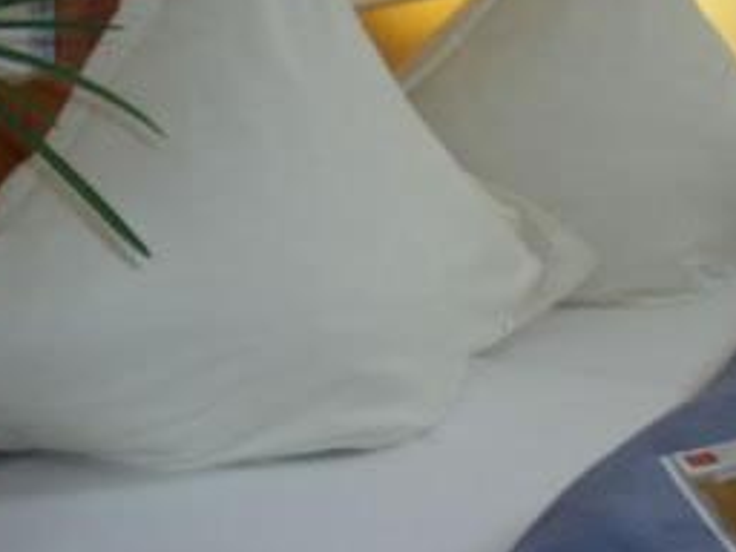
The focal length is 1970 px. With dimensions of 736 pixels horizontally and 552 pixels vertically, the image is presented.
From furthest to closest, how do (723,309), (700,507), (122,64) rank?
(723,309), (122,64), (700,507)

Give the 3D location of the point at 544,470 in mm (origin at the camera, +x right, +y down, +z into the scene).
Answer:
(183, 201, 2049)

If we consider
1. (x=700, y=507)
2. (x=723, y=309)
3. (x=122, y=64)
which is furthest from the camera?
(x=723, y=309)

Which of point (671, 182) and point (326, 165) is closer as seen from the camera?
point (326, 165)

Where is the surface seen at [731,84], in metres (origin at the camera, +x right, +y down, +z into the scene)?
(0.54, -0.28, 2.90)

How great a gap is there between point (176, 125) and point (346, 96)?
24cm

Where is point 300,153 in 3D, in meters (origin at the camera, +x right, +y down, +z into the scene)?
(-0.07, -0.13, 2.14)

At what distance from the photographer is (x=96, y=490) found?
6.58 feet

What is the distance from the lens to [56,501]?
6.51ft

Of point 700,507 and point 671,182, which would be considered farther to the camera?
point 671,182

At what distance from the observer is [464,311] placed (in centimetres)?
227

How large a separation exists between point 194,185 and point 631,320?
2.61 feet

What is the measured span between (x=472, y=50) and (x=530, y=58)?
0.08 m

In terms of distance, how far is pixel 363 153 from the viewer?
7.27 ft

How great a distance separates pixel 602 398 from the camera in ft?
7.51

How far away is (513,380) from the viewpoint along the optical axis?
7.70 ft

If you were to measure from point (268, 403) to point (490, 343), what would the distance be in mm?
387

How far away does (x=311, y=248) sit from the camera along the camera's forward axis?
2.10m

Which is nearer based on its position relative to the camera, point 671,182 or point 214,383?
point 214,383

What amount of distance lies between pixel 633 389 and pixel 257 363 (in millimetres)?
517

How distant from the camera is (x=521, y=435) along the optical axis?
7.06 feet

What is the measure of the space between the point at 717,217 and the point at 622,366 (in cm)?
45

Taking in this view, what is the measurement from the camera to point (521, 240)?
2.50 m
